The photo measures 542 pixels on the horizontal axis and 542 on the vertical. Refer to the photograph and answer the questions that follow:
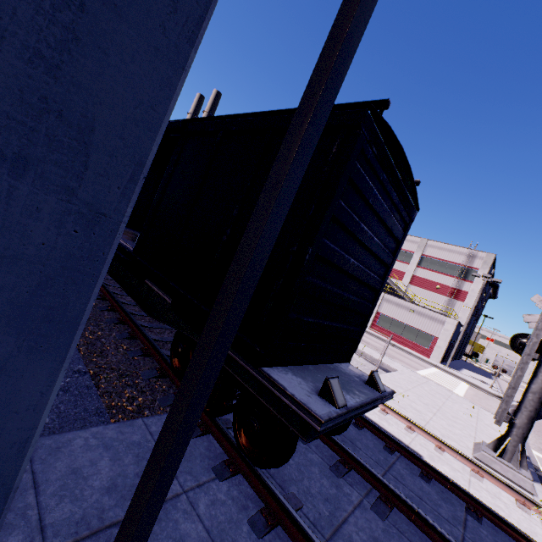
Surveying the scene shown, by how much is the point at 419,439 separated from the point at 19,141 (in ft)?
30.6

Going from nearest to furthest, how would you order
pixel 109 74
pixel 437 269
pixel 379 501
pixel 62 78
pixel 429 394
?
pixel 62 78
pixel 109 74
pixel 379 501
pixel 429 394
pixel 437 269

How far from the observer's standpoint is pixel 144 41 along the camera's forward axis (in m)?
1.62

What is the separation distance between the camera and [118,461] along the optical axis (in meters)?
3.05

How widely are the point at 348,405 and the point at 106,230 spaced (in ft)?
10.7

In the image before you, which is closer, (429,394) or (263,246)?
(263,246)

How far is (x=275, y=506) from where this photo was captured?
3.20m

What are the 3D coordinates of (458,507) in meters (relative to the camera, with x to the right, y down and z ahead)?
(3.40, 4.29, 4.91)

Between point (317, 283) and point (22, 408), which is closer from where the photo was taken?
point (22, 408)

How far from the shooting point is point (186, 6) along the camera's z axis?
171cm

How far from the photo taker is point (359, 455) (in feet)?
17.2

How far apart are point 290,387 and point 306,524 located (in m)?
1.72

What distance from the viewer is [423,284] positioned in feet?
126

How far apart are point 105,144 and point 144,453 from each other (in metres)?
3.46

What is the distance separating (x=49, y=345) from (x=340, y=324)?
3.93 metres

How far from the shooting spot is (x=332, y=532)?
3318 mm

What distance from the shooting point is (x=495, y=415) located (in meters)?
8.09

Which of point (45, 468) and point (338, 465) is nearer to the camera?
point (45, 468)

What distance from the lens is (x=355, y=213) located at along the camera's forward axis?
386 centimetres

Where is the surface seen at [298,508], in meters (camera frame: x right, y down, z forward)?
(0.35, 2.99, 3.42)

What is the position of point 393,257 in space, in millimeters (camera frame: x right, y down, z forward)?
(2447, -279, 5418)

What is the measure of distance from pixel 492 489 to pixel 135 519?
7.93 m

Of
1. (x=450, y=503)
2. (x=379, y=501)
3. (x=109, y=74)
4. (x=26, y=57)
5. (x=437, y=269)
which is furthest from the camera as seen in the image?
(x=437, y=269)
